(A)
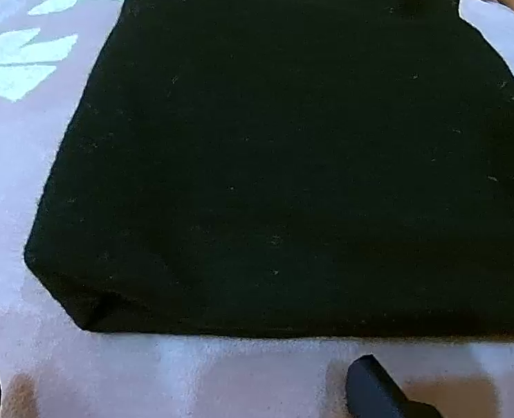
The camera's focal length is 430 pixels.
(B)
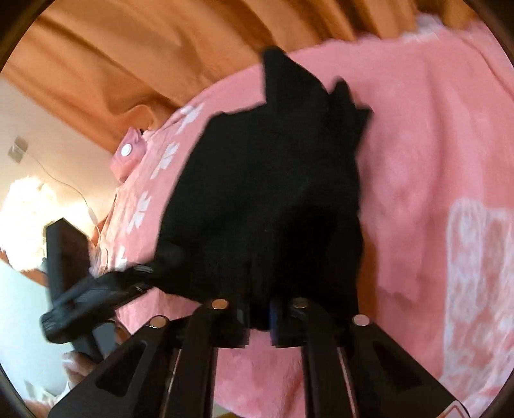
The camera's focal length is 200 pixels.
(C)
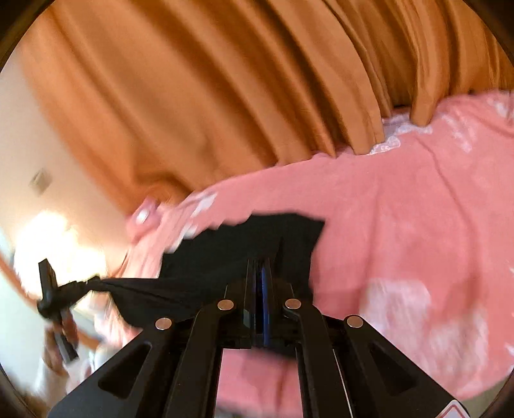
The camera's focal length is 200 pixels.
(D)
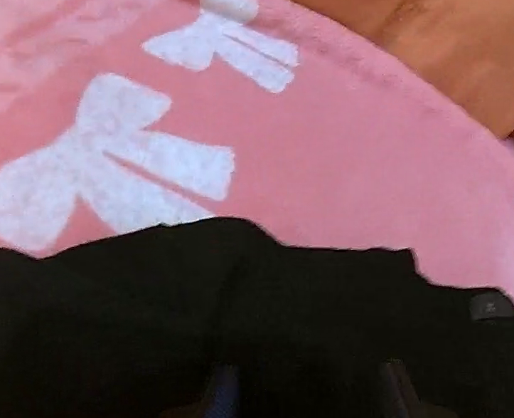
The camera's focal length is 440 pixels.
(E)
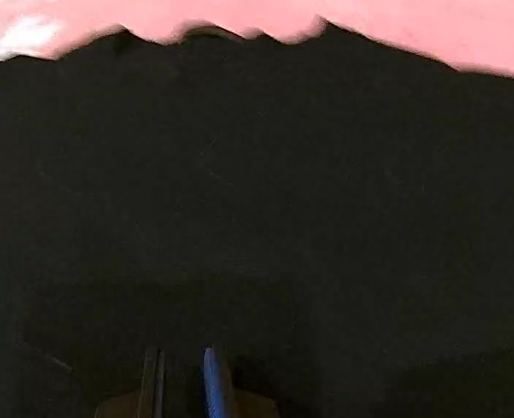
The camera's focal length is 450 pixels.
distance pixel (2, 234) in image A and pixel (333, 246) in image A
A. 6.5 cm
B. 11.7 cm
B
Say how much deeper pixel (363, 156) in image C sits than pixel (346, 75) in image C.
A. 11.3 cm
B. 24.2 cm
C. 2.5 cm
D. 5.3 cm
A
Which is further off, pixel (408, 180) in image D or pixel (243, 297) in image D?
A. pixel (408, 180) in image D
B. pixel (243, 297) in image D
A
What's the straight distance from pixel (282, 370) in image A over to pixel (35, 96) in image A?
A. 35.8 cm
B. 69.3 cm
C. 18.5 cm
C
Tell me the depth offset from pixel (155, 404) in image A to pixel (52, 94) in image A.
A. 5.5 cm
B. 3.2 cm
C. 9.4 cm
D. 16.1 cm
C
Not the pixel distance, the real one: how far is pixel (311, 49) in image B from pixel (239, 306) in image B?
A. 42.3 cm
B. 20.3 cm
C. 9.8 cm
A
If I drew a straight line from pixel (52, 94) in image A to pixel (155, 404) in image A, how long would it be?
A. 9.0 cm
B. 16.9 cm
B
